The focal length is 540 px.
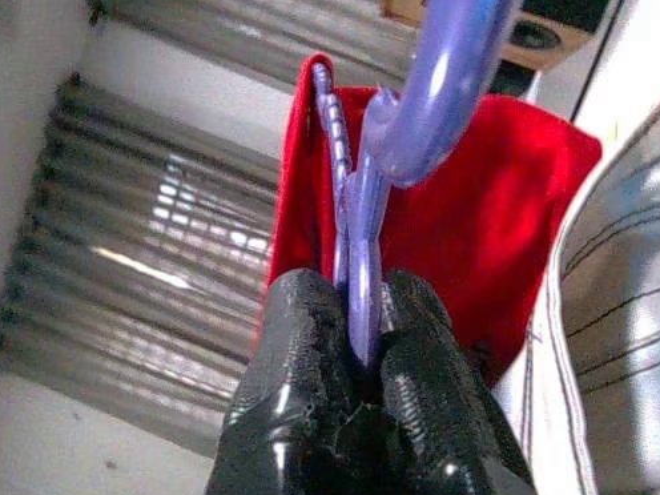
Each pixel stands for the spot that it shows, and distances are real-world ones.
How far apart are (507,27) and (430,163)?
1.5 cm

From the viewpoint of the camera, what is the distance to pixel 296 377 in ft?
0.207

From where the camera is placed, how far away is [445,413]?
6.2 centimetres

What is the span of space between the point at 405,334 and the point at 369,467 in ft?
0.059

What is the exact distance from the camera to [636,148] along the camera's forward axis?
0.169 metres

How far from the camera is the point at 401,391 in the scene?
0.065 m

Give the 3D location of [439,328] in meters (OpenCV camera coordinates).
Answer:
(0.014, 0.011, 0.073)

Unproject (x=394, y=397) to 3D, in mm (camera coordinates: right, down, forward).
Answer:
(8, 18, 65)

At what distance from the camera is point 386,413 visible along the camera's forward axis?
0.063 m

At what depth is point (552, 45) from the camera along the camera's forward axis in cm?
91.6

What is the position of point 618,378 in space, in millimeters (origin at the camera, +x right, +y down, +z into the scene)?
(86, 40, 165)

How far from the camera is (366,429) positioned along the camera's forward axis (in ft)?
0.200

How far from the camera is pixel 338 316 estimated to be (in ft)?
0.250

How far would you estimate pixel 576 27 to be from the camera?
0.857m

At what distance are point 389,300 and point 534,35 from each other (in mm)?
962
